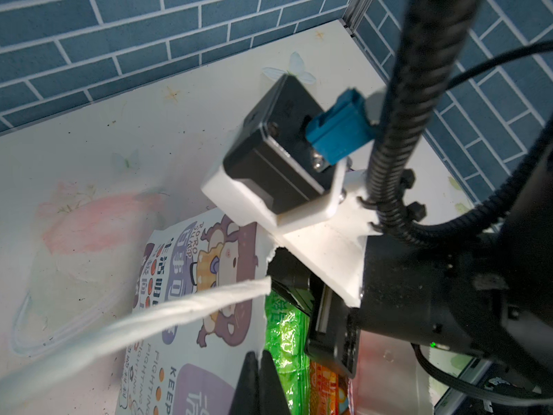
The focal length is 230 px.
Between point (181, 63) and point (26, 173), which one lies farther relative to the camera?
point (181, 63)

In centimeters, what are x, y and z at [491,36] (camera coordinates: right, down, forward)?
(39.0, -28.9, 49.2)

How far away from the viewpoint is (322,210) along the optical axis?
77 millimetres

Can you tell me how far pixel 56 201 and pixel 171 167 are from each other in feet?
0.565

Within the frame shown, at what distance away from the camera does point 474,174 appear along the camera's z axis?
1.981 feet

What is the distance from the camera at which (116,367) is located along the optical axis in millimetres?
280

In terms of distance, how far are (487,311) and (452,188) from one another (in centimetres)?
55.8

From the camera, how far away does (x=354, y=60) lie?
599 mm

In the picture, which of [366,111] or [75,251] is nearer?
[366,111]

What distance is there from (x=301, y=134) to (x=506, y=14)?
0.621 meters

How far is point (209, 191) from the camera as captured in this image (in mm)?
93

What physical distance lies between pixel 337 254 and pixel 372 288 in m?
0.028

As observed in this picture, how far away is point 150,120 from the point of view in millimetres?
404

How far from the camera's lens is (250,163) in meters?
0.074

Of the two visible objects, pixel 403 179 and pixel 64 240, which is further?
pixel 64 240

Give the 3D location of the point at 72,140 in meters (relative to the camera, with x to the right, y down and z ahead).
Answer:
(-0.331, -0.100, 0.355)

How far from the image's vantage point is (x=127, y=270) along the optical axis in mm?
321
